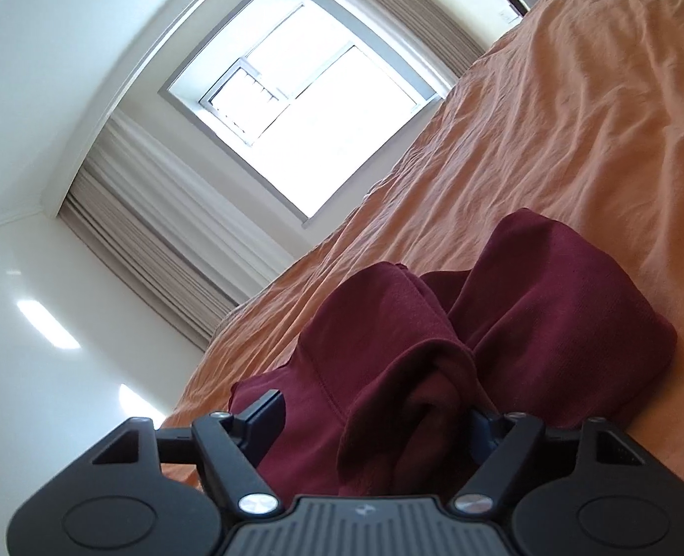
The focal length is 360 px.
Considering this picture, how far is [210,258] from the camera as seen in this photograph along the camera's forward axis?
2846mm

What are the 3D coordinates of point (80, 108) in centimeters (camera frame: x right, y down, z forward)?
(-212.3, -141.4, 217.5)

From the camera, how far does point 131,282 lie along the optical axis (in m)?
2.850

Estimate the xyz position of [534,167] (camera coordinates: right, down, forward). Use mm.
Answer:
(162, -98, 275)

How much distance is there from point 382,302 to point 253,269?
2761 millimetres

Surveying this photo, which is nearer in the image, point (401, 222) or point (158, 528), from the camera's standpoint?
point (158, 528)

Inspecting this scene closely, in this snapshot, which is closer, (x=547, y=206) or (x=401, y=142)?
(x=547, y=206)

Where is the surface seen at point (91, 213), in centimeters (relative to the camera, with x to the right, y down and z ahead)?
(-223.4, -61.4, 268.2)

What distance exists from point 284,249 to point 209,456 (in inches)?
112.67

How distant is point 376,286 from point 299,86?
11.595ft

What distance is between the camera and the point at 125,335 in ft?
7.972

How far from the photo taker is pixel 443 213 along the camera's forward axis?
0.395 meters

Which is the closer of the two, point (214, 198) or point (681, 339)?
point (681, 339)

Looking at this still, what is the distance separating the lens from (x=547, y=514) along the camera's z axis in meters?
0.044

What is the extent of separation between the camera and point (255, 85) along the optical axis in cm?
320.1

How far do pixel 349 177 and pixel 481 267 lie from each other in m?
2.641

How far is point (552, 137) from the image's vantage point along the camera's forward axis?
28.3 cm

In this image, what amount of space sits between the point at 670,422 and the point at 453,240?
0.873 feet

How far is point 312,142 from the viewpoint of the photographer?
129.43 inches

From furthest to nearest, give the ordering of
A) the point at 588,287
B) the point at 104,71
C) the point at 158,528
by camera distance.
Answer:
the point at 104,71, the point at 588,287, the point at 158,528

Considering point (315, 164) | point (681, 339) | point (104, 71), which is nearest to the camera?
point (681, 339)

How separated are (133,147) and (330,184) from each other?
5.705 ft

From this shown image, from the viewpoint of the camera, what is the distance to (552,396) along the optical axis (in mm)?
112
